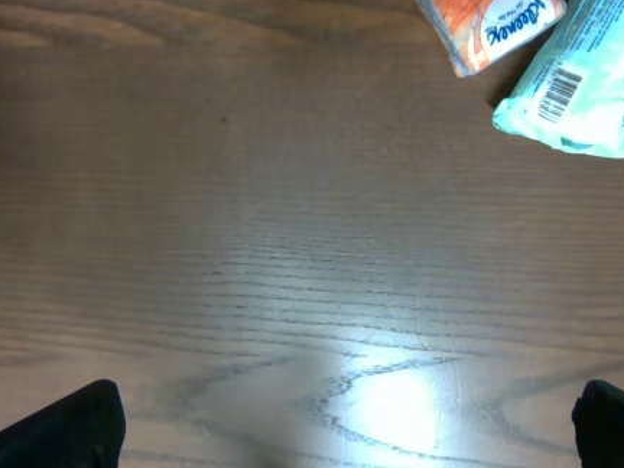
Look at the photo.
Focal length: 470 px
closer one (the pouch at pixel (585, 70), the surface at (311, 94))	The pouch at pixel (585, 70).
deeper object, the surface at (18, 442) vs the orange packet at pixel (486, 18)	The orange packet at pixel (486, 18).
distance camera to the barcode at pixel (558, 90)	21.1 cm.
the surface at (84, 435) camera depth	8.9 cm.
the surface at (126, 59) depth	25.8 cm.
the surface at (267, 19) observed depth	24.7 cm.
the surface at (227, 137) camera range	26.3 cm.
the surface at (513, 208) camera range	25.8 cm.
